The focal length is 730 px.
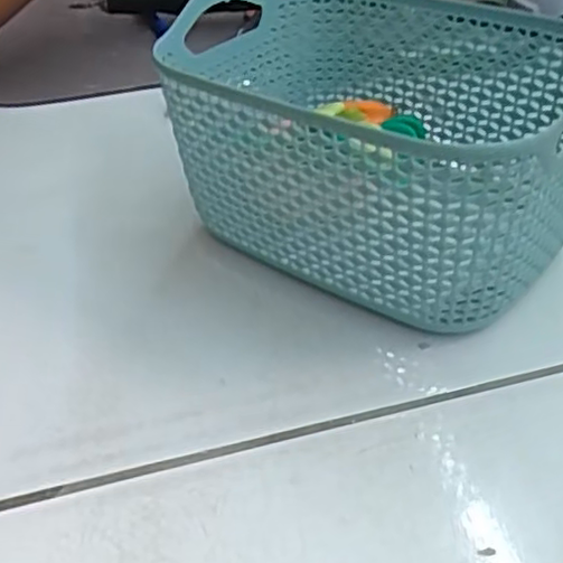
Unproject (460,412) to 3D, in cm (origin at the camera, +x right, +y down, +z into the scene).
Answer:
(5.9, 4.3, 23.9)

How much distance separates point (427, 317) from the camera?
25.7cm

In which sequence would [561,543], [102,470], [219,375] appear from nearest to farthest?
[561,543], [102,470], [219,375]

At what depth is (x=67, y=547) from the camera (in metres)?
0.212

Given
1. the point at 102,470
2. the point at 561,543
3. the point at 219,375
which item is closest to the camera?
the point at 561,543

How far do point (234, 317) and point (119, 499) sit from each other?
0.086 meters

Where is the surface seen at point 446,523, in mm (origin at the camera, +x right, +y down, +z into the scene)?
(47, 68, 206)

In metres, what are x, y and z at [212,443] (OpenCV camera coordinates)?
(-0.022, 0.052, 0.237)

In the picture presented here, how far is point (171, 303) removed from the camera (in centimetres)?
29.6

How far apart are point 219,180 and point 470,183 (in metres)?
0.107

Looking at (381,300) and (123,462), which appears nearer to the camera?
(123,462)

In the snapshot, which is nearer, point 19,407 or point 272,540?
point 272,540

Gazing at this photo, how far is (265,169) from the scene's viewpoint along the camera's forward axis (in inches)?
10.31

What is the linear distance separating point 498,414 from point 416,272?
0.176ft

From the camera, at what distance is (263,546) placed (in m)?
0.206

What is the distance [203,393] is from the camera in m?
0.255

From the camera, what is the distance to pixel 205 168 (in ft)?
0.944

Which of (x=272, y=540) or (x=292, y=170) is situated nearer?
(x=272, y=540)

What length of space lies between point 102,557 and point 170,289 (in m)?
0.122

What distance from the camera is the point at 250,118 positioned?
250 mm

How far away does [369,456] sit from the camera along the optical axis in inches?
9.01

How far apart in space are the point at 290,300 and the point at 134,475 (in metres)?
0.093

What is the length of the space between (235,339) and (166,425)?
4.7 centimetres
